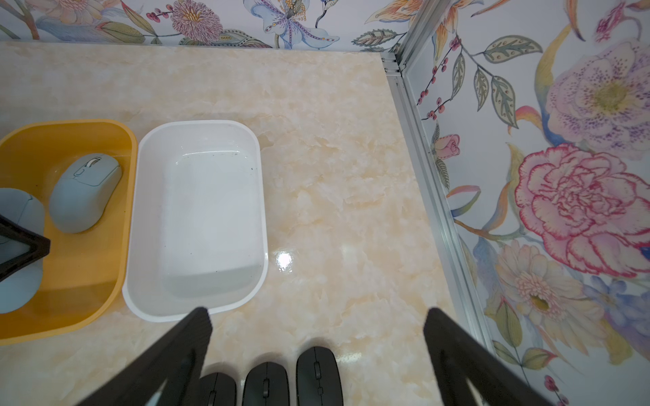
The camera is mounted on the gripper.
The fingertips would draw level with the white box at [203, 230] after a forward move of 0.224 metres.
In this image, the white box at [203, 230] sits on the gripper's left.
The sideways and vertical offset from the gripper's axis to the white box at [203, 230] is 0.177 metres left and 0.113 metres down.
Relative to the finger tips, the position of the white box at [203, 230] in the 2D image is higher.
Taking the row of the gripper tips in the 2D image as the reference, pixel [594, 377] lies below it.
